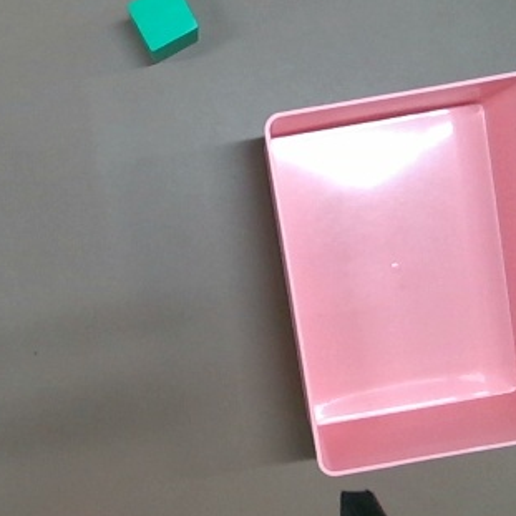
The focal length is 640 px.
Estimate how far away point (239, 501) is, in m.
0.675
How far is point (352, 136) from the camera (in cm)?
63.5
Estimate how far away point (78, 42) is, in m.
0.627
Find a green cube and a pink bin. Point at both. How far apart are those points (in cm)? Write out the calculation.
Green cube: at (163, 17), depth ≈ 57.9 cm
Pink bin: at (417, 198), depth ≈ 64.1 cm
Difference in the image plane ≈ 29.6 cm
Depth difference = 64.1 − 57.9 = 6.2 cm
Distance = √(difference in the image plane² + depth difference²) = √(29.6² + 6.2²) = 30.2 cm
